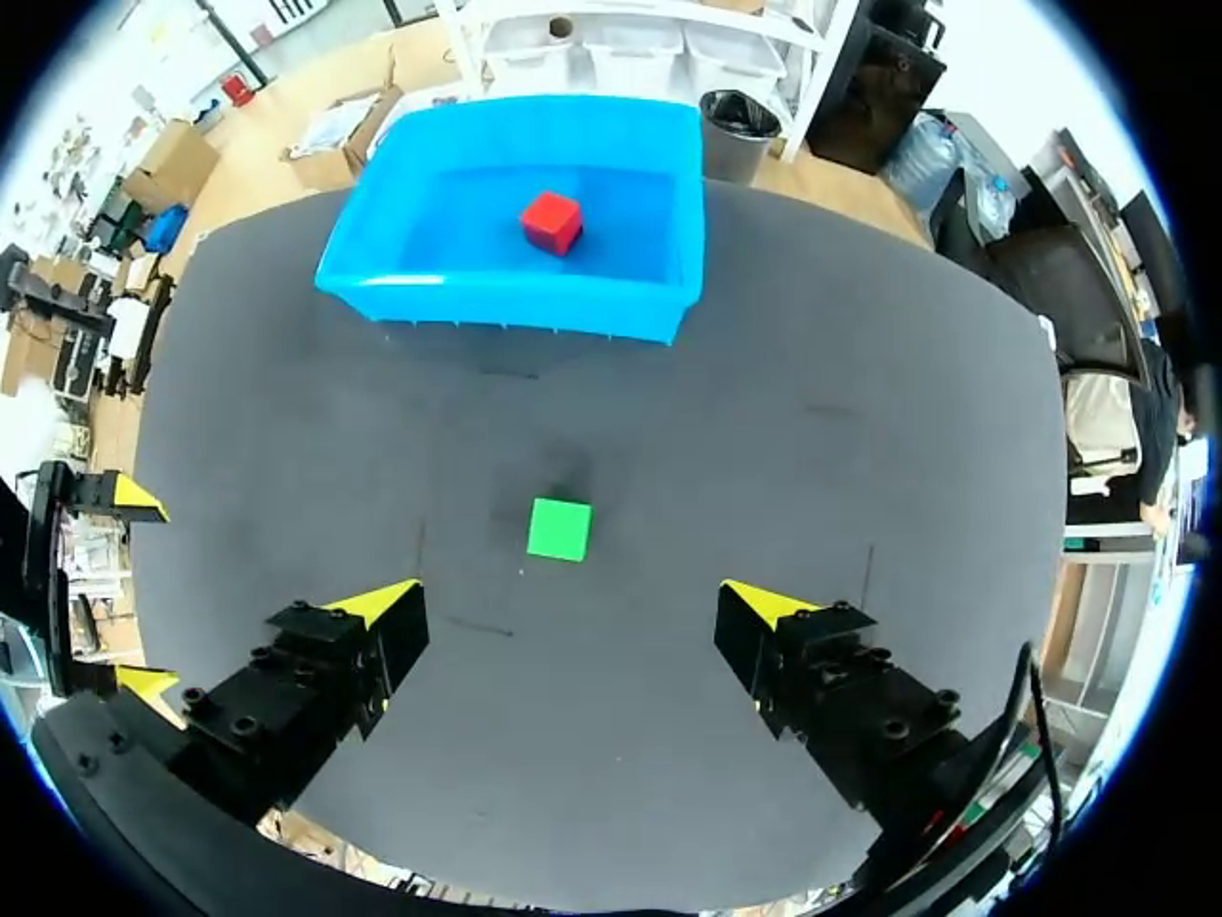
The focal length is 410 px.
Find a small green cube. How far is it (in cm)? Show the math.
Position in the image: (558, 524)
Opposite edges: (529, 525), (588, 534)
Apparent size = √((588 − 529)² + (534 − 525)²) = 60 px
Real size ≈ 3.0 cm
Distance = focal length × real size ÷ apparent size = 410 × 3.0 ÷ 60 = 20.5 cm
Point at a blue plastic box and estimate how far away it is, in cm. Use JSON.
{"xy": [426, 247], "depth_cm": 26.3}
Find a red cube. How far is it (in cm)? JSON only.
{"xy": [554, 218], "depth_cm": 22.4}
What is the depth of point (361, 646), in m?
0.065
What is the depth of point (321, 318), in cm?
26.3
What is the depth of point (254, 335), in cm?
26.6
